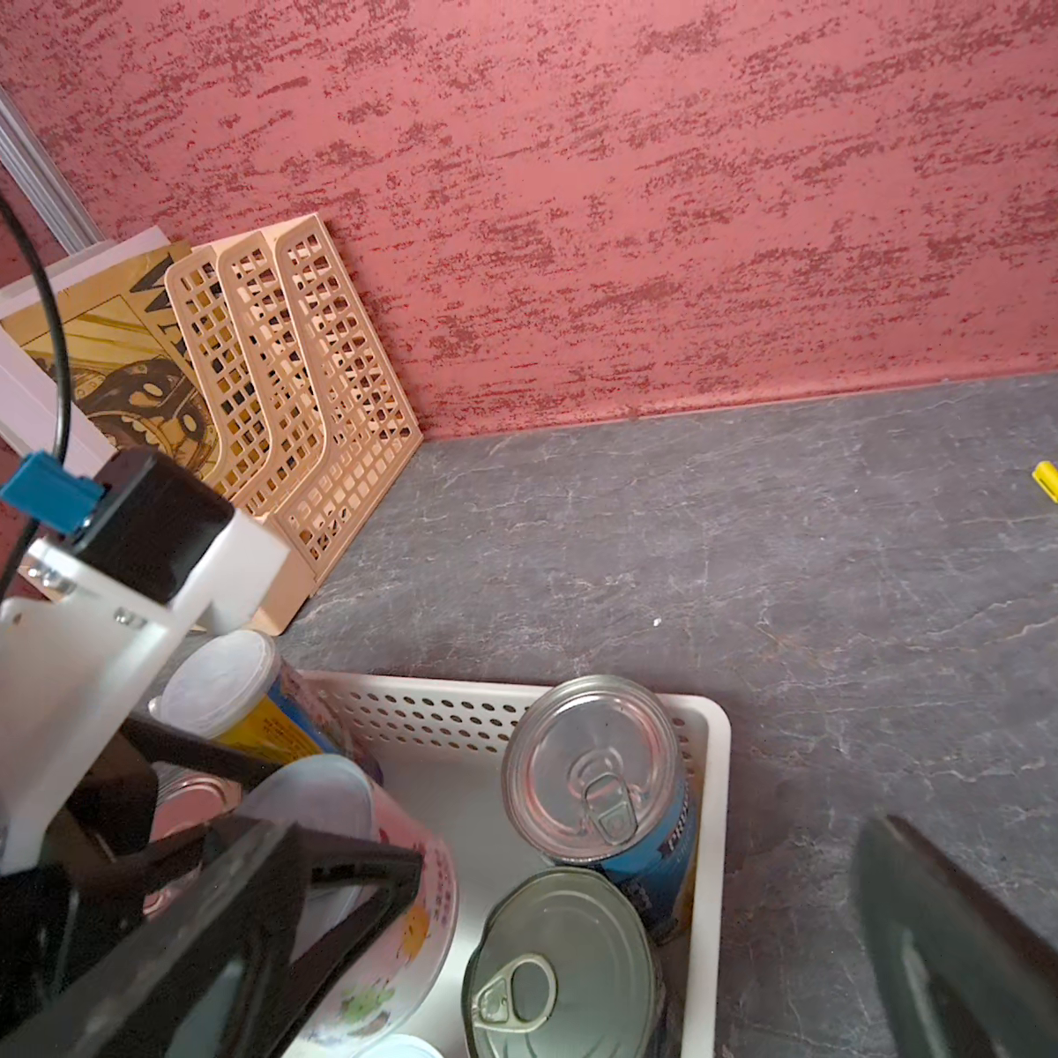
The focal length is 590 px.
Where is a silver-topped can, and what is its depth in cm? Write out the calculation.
Pixel: (565, 989)
Opposite edges: (468, 962), (654, 962)
Span in pixels = 654 - 468 = 186 px
Actual span: about 7.3 cm
Distance from the camera = focal length * actual span / span in pixels = 590 * 7.3 / 186 = 23.2 cm
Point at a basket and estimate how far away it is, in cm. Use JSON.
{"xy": [435, 729], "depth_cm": 40.5}
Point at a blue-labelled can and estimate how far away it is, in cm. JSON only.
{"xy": [594, 773], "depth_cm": 27.5}
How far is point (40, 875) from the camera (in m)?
0.138
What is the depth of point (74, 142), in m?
0.679
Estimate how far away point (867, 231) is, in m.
0.552
